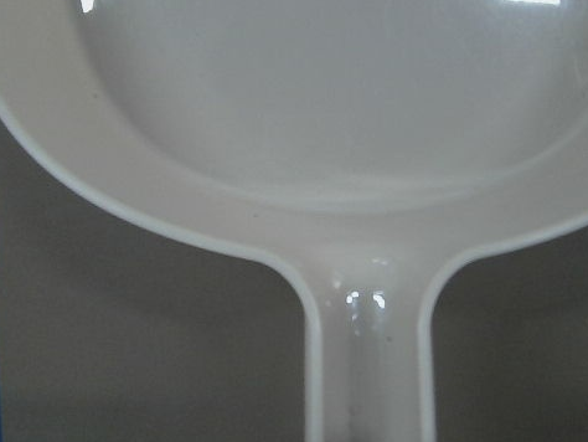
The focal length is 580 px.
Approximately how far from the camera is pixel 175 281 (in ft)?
0.718

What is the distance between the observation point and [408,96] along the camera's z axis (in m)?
0.197

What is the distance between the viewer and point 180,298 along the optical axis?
0.721 feet

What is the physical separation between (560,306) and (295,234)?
0.113m

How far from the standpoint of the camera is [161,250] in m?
0.218

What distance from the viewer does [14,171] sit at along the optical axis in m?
0.217

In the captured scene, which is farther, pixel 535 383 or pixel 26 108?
pixel 535 383

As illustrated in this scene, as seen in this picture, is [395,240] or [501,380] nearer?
[395,240]

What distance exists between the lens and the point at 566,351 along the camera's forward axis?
21.6 centimetres

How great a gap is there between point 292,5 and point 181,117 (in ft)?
0.175

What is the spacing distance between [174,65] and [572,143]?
0.447 ft

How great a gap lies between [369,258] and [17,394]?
0.511 feet

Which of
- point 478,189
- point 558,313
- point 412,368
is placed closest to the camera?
point 412,368

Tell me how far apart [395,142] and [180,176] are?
7.4 centimetres

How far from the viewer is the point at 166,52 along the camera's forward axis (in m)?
0.201

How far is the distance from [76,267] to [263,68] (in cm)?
10.1

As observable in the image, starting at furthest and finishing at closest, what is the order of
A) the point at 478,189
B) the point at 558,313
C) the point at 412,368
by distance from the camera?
the point at 558,313 → the point at 478,189 → the point at 412,368

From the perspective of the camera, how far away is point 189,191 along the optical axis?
0.189 meters

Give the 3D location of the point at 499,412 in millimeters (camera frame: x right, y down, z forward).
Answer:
(80, 75, 220)

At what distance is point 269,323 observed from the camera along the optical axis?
0.719ft

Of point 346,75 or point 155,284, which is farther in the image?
point 155,284

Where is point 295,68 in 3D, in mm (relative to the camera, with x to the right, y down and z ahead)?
(1, -52, 199)

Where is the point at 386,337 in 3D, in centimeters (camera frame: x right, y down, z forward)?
(2.4, 3.0, 14.8)
